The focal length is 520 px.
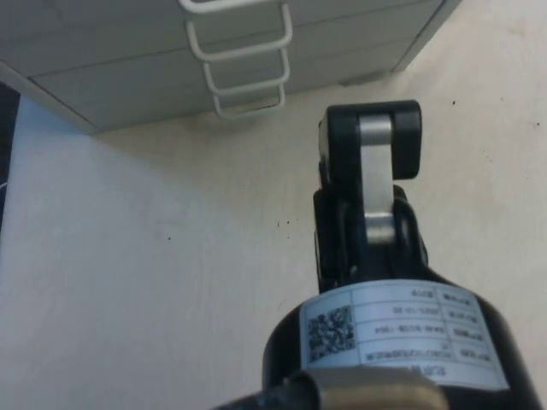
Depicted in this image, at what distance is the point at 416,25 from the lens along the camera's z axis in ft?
1.419

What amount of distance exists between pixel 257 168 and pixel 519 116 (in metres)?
0.286

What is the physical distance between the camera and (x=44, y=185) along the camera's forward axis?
553 millimetres

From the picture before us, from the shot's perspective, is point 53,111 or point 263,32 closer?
point 263,32

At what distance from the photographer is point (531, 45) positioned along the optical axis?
1.860 ft

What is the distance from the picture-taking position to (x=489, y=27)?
0.567 meters

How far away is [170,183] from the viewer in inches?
21.81

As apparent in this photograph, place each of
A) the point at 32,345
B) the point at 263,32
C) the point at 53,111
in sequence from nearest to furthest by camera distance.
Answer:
the point at 263,32, the point at 53,111, the point at 32,345

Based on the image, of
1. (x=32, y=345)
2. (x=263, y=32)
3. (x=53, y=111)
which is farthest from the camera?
(x=32, y=345)

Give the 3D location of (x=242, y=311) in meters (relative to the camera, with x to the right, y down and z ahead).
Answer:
(-0.034, 0.102, 0.547)

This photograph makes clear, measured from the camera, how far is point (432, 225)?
1.820 feet

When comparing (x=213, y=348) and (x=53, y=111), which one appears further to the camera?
(x=213, y=348)

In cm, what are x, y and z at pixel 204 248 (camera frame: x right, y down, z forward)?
(-7.5, 3.6, 55.0)

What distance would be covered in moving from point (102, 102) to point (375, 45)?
0.812 feet

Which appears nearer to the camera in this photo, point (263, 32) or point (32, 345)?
point (263, 32)

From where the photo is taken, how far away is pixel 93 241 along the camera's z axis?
55.0cm

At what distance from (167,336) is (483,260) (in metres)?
0.342

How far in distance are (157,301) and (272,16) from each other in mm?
319

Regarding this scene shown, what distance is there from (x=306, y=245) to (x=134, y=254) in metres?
0.182

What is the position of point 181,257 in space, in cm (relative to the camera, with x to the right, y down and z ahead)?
(-9.9, 4.6, 55.0)

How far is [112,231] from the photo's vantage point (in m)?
0.551

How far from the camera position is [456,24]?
56.7cm

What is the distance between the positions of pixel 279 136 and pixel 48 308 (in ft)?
0.993
